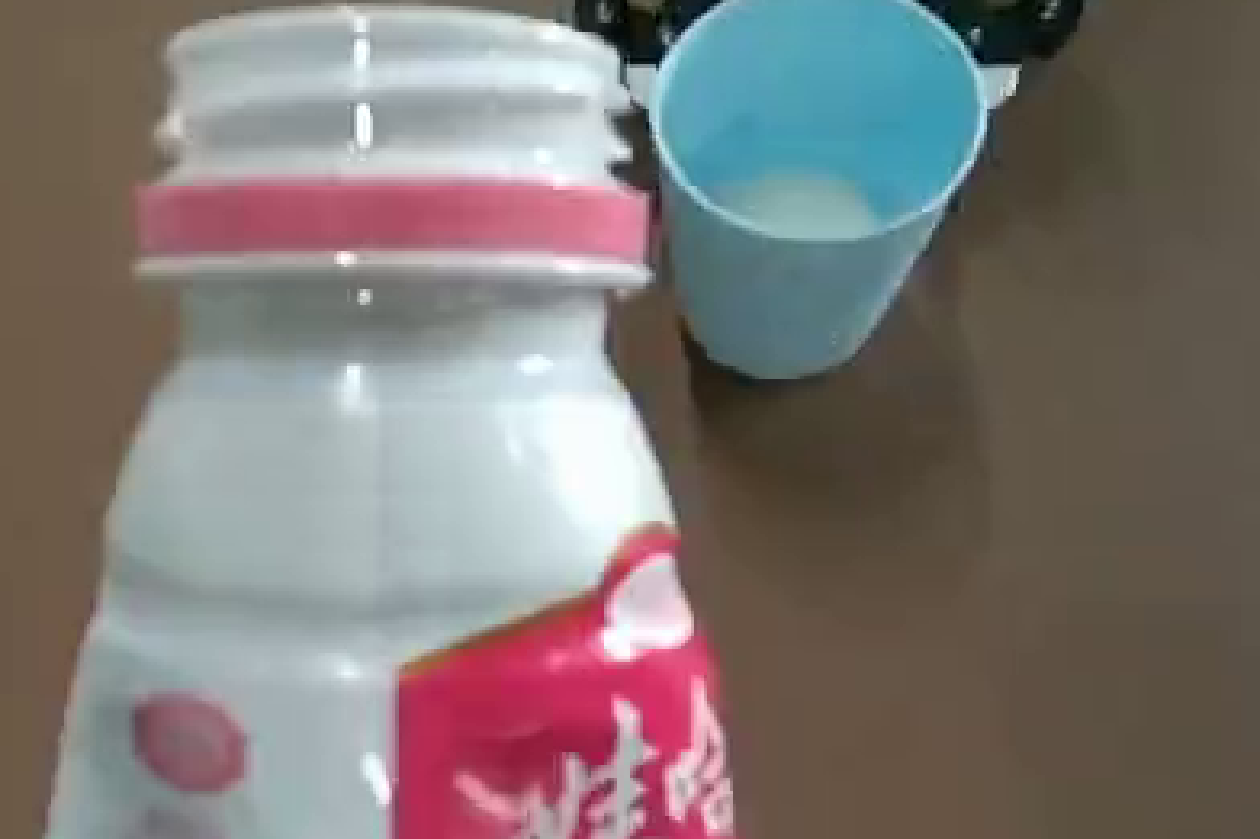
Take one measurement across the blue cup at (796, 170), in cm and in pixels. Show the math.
True span ≈ 7.4 cm
Opposite edges: (657, 91), (925, 244)
Span in the image = √((925 - 657)² + (244 - 91)²) = 309 px
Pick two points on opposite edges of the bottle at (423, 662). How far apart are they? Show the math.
True span ≈ 4.8 cm
Opposite edges: (78, 662), (711, 662)
Span in the image = 711 - 78 = 633 px
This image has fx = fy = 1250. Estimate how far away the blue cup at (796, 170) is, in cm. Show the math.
Distance from the camera = focal length × true span / span in the image = 1250 × 7.4 / 309 = 29.9 cm
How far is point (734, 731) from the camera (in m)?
0.32
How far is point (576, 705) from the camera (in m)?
0.09
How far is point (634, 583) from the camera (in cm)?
9.0
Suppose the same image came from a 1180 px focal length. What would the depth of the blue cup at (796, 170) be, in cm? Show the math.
Distance from the camera = focal length × true span / span in the image = 1180 × 7.4 / 309 = 28.3 cm
